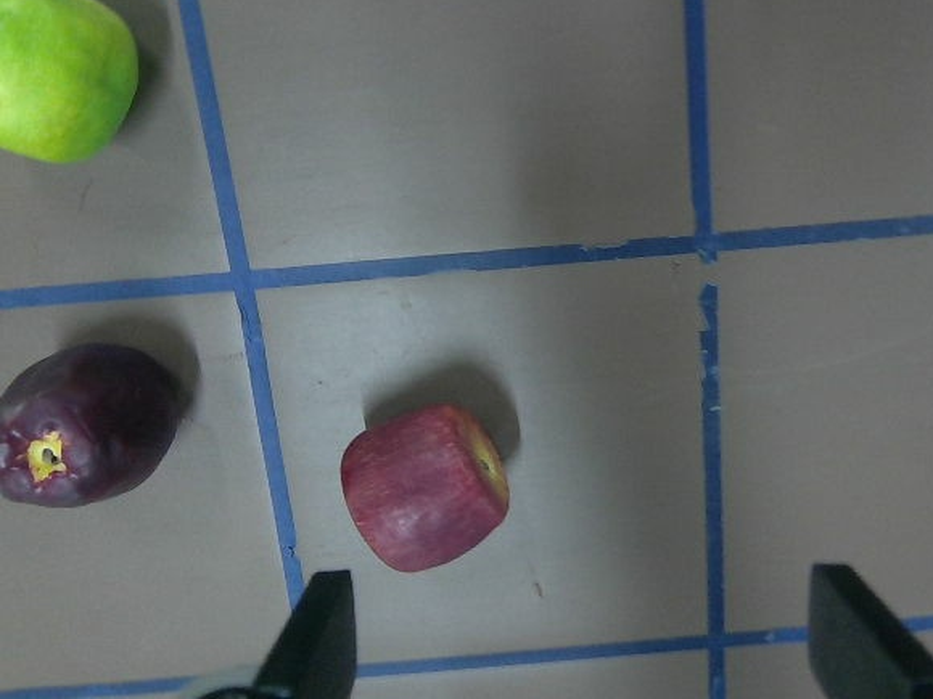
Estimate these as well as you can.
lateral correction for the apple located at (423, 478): 5.8 centimeters left
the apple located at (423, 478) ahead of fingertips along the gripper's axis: 18.0 centimeters
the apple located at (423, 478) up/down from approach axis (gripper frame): 3.8 centimeters down
